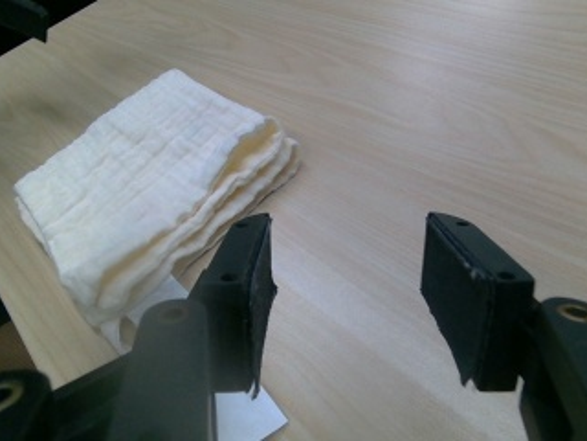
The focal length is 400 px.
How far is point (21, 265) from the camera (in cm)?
23.8
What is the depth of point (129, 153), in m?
0.242
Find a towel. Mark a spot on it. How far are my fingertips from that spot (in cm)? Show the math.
Where the fingertips would meet: at (344, 243), depth ≈ 11.2 cm
Towel: at (134, 199), depth ≈ 21.8 cm
Ahead = object depth - fingertip depth = 21.8 - 11.2 = 10.6 cm
Right of the fingertips ≈ -10.6 cm
Down from the fingertips ≈ -1.8 cm
Total distance = sqrt(ahead^2 + right^2 + down^2) = sqrt(10.6^2 + (-10.6)^2 + (-1.8)^2) = 15.1 cm
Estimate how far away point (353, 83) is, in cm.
27.4
